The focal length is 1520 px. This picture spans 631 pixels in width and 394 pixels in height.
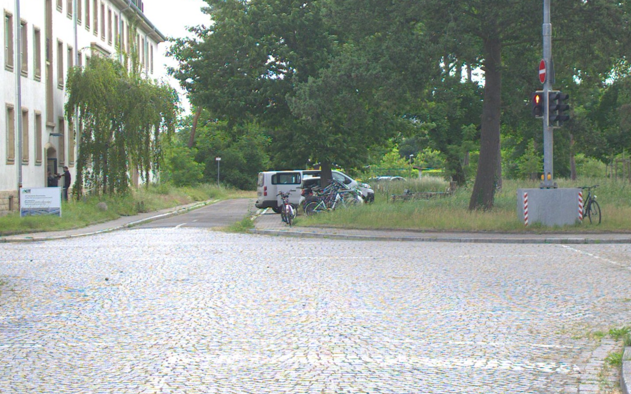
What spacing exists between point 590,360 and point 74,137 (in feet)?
186

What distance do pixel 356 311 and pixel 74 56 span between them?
53965mm

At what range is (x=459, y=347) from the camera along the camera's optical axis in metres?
13.6

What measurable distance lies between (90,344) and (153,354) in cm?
104

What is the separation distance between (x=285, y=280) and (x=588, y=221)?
55.1 ft

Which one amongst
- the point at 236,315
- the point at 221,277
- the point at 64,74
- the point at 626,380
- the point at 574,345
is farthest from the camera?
the point at 64,74

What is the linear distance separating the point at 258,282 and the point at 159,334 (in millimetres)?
6675

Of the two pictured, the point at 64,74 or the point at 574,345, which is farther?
the point at 64,74

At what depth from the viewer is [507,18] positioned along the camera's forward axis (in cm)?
4060

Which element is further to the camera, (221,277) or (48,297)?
(221,277)

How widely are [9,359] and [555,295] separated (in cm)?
834

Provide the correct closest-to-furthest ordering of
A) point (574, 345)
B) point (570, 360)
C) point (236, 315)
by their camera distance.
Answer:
point (570, 360) → point (574, 345) → point (236, 315)

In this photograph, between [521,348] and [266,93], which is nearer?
[521,348]

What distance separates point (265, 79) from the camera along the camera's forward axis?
187 ft

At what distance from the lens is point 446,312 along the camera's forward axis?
1688cm

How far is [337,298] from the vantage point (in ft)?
60.7

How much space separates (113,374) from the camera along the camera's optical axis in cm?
1181

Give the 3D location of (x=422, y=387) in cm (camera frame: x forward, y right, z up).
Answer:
(1118, 79, -139)

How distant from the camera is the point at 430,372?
39.2 feet

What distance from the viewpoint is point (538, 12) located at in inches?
1593

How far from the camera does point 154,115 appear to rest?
220 feet

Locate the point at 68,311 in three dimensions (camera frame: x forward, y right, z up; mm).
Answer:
(17668, -2876, -1326)

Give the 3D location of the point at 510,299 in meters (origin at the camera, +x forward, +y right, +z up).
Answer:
(18.67, 2.40, -1.26)
